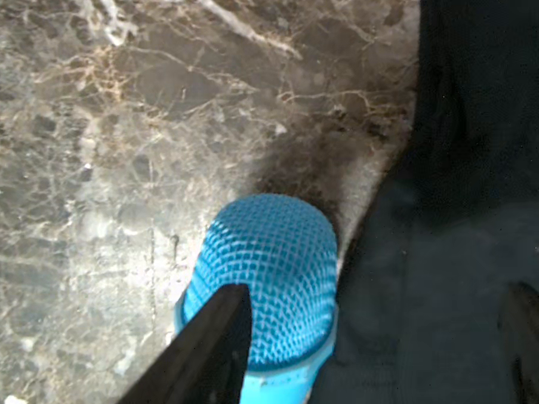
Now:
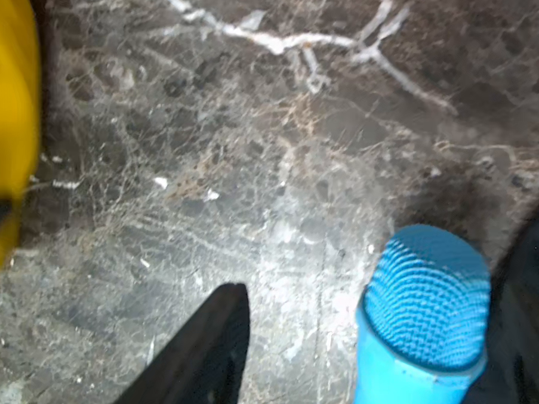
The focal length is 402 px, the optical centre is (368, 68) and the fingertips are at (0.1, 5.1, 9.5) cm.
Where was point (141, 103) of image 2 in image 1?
out of view
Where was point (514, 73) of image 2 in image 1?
[363, 4]
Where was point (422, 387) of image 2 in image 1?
[250, 393]
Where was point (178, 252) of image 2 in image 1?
out of view
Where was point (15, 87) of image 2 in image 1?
out of view
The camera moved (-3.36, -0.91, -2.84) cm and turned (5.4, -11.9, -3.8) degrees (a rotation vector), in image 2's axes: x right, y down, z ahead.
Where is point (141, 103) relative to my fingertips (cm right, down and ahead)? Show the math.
Same point in image 1: out of view, so can't triangulate
Depth ≈ 21.0 cm
Right of the camera = (x - centre x) · depth / focal length = (141 - 368) · 21.0 / 402 = -11.9 cm
Down from the camera = (y - centre y) · depth / focal length = (103 - 68) · 21.0 / 402 = 1.8 cm
Offset = (right, down, depth) - fingertips = (-11.9, 1.8, 21.0) - (0.1, 5.1, 9.5) = (-12.0, -3.3, 11.5) cm
Between the fingers? no
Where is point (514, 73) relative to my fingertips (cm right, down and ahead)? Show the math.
Same point in image 1: (363, 4)
Lens distortion: small
With the camera's turn undone = (363, 4) rotated by (-5.4, 11.9, 3.8) degrees = (450, 44)
Parallax in x = 450 - 514 = -64 px
Pixels from centre = 450 - 368 = 82 px
Depth = (focal length · move right - pixels from centre · move ahead) / parallax = (402 · (-3.36) - 82 · (-2.84)) / (-64) = (-1350.72 - (-232.88)) / (-64) = -1117.84 / (-64) = 17.5 cm
Right of the camera = (x - centre x) · depth / focal length = (514 - 368) · 17.5 / 402 = 6.4 cm
Down from the camera = (y - centre y) · depth / focal length = (73 - 68) · 17.5 / 402 = 0.2 cm
Offset = (right, down, depth) - fingertips = (6.4, 0.2, 17.5) - (0.1, 5.1, 9.5) = (6.3, -4.9, 8.0) cm
Between the fingers? no
